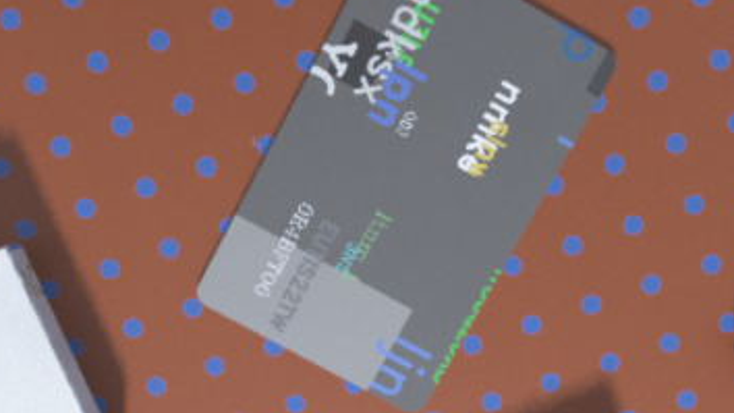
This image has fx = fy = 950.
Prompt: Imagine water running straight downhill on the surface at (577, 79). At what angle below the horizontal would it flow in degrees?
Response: 0

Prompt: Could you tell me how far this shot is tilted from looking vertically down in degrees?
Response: 5

